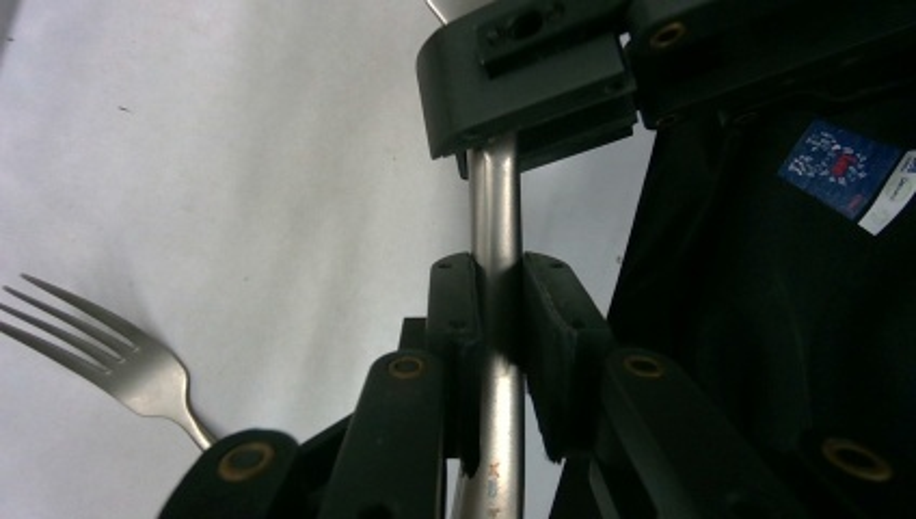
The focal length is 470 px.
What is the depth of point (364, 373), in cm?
18.1
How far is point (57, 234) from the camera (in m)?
0.160
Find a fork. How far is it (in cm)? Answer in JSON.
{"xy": [139, 373], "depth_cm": 16.4}
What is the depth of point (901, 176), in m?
0.229
